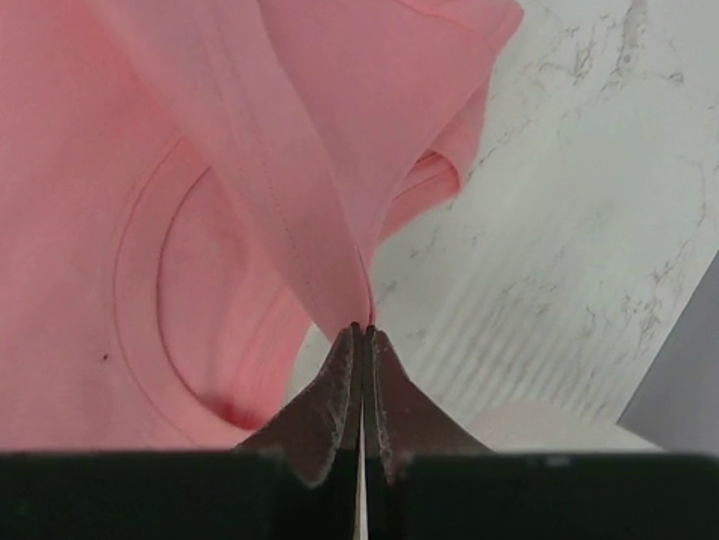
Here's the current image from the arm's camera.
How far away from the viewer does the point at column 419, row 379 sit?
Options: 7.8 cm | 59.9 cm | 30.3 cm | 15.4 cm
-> 30.3 cm
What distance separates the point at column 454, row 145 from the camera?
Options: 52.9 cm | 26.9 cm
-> 26.9 cm
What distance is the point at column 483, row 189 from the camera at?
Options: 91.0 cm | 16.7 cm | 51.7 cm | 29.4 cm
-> 29.4 cm
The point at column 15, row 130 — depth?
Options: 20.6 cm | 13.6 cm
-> 20.6 cm
